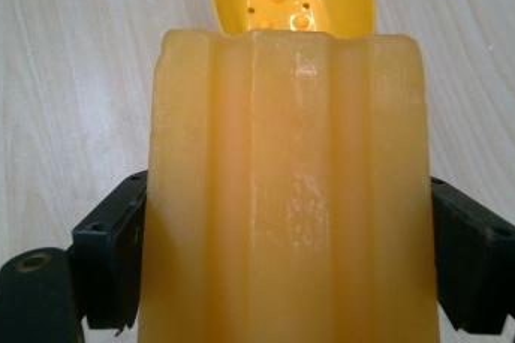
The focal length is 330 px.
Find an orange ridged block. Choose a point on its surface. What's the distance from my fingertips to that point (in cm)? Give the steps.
Where the fingertips would meet: at (273, 182), depth ≈ 11.2 cm
Orange ridged block: at (289, 249), depth ≈ 7.2 cm
Forward = object depth − fingertip depth = 7.2 − 11.2 = -4.0 cm
Right of the fingertips ≈ 0.0 cm
Down from the fingertips ≈ 1.3 cm
Straight-line distance = √(forward² + right² + down²) = √((-4.0)² + 0.0² + 1.3²) = 4.2 cm
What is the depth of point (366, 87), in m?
0.078
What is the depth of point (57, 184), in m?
0.192
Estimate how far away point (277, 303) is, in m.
0.070
